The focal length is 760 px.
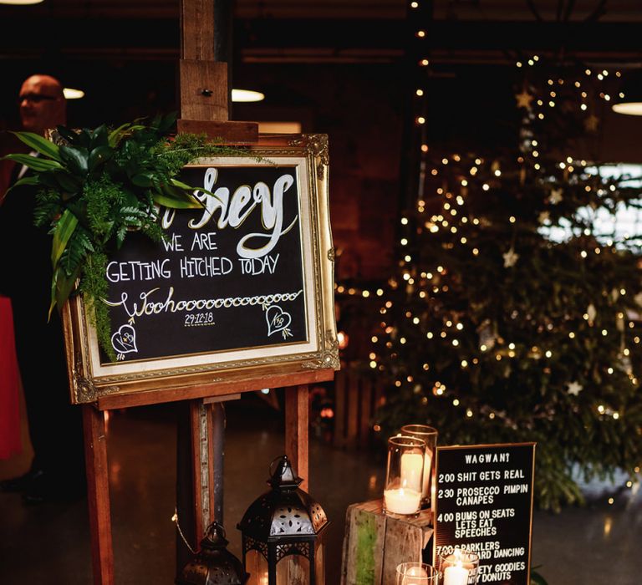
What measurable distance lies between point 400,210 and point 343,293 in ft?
2.35

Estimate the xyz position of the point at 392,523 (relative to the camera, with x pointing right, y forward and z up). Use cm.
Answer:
(23, 241, -73)

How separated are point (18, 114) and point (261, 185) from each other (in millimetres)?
6512

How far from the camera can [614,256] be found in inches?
159

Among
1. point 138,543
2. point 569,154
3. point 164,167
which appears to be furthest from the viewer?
point 569,154

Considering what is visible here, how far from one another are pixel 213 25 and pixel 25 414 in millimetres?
4459

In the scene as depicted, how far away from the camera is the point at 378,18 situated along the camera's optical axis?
22.4ft

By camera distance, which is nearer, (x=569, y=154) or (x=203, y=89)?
(x=203, y=89)

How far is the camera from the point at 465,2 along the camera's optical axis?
20.4 ft

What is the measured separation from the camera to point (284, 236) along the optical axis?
7.56 ft

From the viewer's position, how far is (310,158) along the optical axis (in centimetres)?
232

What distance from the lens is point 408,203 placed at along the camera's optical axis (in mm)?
5277

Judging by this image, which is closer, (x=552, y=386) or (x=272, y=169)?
(x=272, y=169)

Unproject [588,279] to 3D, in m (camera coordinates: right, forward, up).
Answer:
(1.39, 3.97, 0.07)

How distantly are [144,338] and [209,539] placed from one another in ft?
1.86

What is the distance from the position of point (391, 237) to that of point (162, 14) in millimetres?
3048

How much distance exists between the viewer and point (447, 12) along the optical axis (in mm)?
5383

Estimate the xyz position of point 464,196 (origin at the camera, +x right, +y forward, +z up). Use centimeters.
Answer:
(80, 423, 53)

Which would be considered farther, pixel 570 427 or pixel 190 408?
pixel 570 427

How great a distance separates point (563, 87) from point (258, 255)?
261 cm

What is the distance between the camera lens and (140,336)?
6.78 ft

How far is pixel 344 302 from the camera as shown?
507 cm

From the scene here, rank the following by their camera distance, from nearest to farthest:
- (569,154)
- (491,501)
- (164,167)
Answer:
(164,167) < (491,501) < (569,154)
